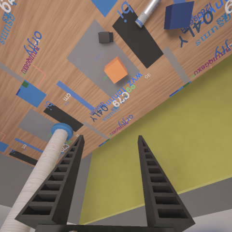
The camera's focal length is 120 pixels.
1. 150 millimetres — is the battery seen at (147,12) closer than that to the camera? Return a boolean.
False
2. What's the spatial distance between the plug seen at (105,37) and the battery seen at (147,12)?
115 millimetres
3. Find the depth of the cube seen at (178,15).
282 millimetres
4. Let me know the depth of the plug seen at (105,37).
334 millimetres
